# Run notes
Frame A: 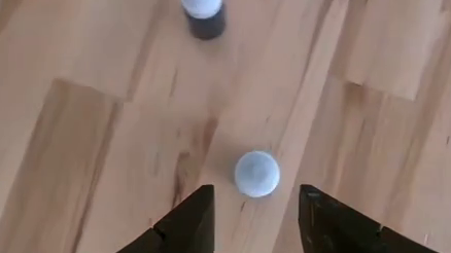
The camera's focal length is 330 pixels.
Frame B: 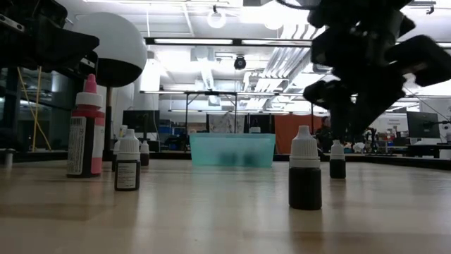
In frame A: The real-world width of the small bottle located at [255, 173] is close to 0.02m.
